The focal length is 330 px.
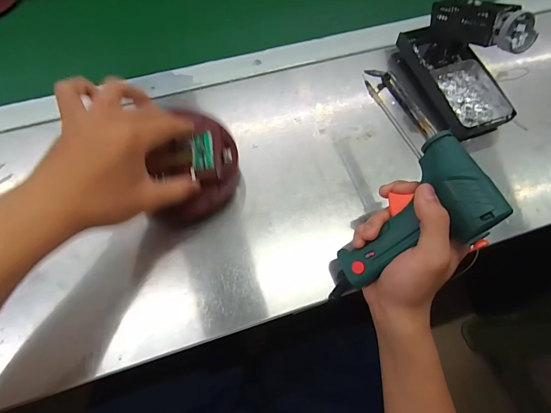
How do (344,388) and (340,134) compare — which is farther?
(344,388)

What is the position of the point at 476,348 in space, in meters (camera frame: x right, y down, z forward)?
(0.641, 0.453, 0.992)

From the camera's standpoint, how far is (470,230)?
0.241m

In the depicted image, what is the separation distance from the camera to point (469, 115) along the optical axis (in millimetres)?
400

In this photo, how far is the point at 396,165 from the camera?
15.02 inches

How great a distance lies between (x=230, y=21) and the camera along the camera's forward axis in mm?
538

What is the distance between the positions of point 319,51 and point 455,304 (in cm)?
97.0

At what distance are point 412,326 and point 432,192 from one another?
114 millimetres

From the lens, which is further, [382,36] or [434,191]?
[382,36]

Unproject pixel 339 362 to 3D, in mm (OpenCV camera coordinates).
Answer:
(95, 229, 467)

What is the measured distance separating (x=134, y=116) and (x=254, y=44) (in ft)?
1.116

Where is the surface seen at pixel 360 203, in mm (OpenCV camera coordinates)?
(96, -4, 361)

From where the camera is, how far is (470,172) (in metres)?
0.252

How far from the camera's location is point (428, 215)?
0.248 m

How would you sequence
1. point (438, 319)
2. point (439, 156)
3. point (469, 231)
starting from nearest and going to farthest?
1. point (469, 231)
2. point (439, 156)
3. point (438, 319)

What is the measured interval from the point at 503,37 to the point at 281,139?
247mm

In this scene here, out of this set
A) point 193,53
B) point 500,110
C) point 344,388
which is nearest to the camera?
point 500,110

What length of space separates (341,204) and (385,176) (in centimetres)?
6.4

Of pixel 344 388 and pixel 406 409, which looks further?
pixel 344 388

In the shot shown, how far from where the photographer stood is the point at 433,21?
41.0 cm

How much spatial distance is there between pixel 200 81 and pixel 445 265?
36.0 cm

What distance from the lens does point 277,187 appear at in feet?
1.213

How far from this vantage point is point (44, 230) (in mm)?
230
